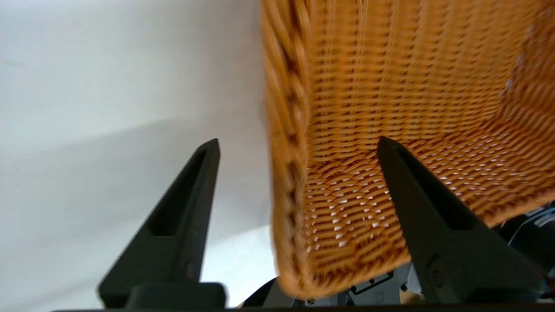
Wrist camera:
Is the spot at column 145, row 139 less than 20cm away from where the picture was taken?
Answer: yes
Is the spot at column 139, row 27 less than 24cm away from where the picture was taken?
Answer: yes
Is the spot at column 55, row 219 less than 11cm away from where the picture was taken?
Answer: no
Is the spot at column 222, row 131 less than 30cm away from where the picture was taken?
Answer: yes
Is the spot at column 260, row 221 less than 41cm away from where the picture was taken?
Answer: yes
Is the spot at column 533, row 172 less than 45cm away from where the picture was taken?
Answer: yes
